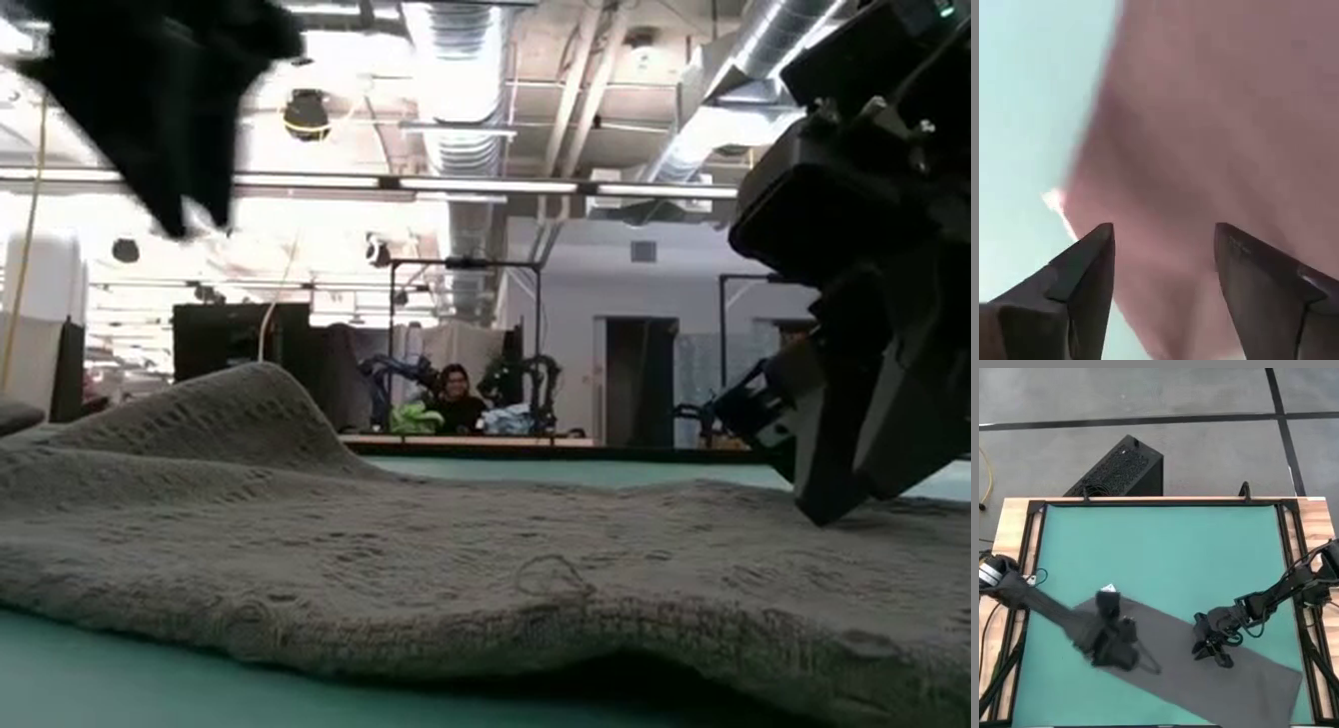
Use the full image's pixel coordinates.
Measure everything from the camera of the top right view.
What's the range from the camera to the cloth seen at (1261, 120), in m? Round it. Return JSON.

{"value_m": 0.18}

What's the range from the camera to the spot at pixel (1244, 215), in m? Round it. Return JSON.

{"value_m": 0.20}

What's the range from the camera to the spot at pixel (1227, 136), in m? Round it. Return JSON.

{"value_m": 0.19}

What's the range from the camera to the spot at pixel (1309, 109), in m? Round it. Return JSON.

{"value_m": 0.17}

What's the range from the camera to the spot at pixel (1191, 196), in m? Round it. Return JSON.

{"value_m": 0.21}

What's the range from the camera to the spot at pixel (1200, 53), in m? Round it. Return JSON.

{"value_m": 0.19}

